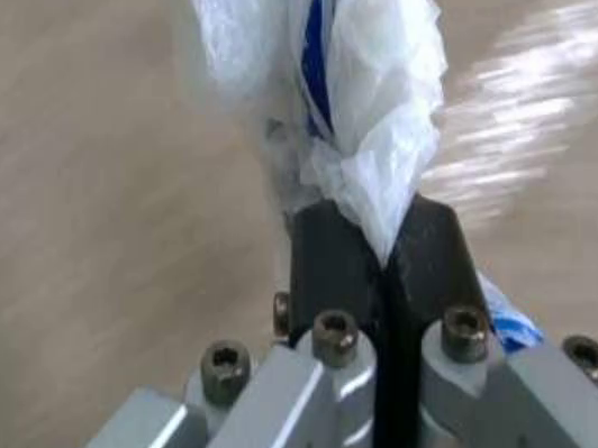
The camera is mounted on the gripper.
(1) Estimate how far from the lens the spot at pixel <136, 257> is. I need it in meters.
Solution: 0.209
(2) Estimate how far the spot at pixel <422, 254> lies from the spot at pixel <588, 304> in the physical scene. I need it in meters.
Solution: 0.179
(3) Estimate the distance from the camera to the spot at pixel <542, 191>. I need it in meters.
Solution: 0.263
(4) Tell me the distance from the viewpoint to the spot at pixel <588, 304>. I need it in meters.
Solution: 0.251
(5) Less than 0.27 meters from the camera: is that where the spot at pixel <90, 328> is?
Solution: Yes.
